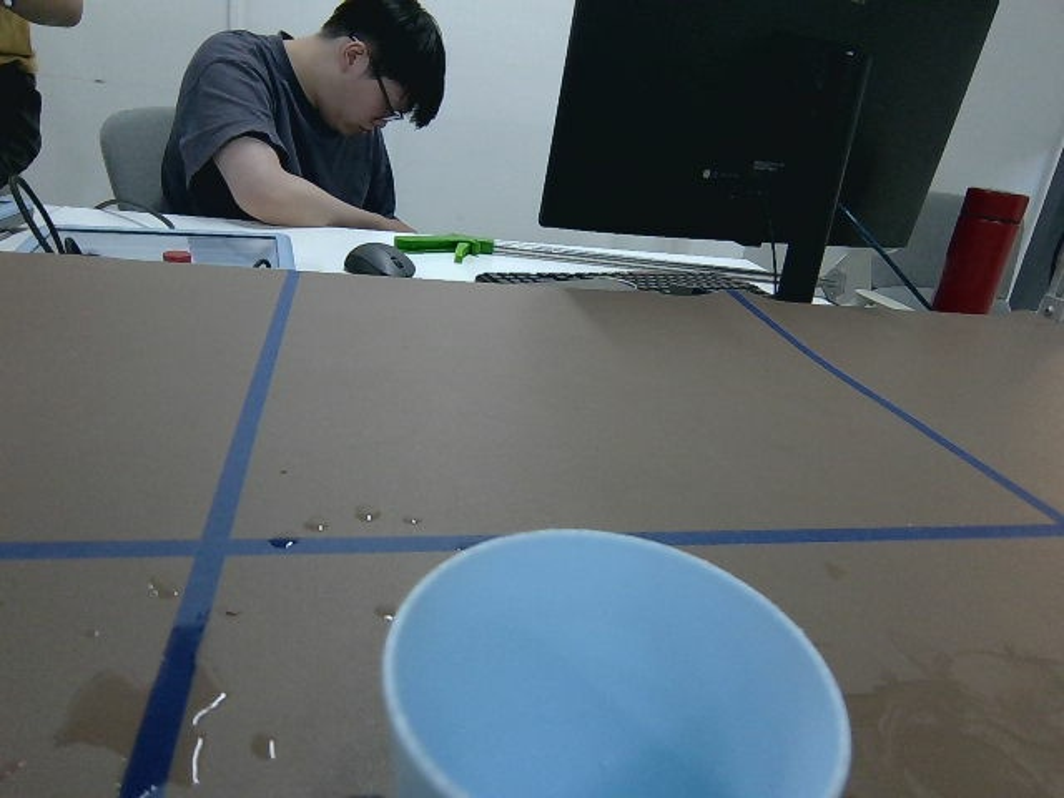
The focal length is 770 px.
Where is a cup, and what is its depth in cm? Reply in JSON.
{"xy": [582, 664], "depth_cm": 16.9}
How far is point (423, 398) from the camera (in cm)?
43.0
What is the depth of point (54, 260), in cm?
58.9
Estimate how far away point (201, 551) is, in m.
0.281
